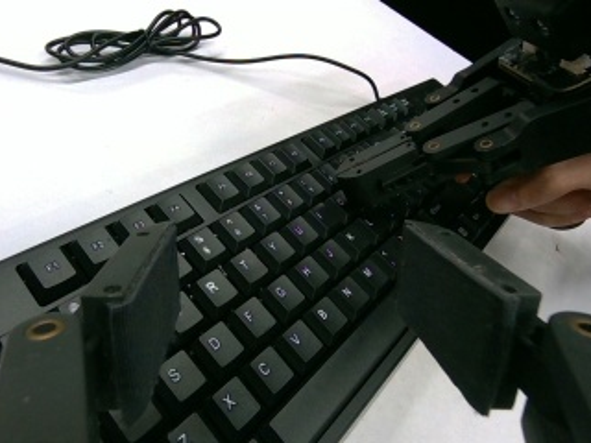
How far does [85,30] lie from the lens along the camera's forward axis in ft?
0.90

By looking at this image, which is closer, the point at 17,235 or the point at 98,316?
the point at 98,316

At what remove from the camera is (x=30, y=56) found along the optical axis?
236 mm

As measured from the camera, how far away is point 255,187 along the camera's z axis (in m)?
0.21

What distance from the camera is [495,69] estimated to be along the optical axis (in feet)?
0.72

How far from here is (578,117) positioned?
179mm

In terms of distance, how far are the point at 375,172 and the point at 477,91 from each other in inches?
2.72

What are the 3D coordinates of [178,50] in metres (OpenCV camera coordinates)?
(-0.088, -0.128, 0.291)

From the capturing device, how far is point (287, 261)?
0.19m

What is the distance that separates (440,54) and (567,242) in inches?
11.29

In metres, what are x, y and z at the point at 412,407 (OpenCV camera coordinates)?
(0.053, 0.085, 0.188)

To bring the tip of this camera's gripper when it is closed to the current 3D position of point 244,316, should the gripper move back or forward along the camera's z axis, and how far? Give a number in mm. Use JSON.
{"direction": "forward", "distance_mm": 45}

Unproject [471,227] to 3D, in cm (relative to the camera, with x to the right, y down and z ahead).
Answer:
(11.0, 0.4, 26.2)

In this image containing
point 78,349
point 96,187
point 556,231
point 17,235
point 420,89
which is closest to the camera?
point 78,349

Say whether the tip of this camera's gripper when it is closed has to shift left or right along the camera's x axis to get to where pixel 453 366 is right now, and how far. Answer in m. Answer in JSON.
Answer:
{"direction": "right", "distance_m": 0.034}

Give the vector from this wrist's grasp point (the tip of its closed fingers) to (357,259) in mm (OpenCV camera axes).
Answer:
(32, 12, 94)

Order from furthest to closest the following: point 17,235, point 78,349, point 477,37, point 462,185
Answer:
point 477,37, point 462,185, point 17,235, point 78,349

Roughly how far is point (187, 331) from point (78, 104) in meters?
0.16

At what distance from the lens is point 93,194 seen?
19.1 centimetres

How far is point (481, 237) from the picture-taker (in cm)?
26.5

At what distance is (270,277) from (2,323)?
103 mm

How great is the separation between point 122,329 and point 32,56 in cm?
25.2

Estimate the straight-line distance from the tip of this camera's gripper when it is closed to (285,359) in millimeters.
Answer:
66

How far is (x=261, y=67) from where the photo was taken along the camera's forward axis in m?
0.33

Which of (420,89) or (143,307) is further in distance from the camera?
(420,89)

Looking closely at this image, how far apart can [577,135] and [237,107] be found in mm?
196
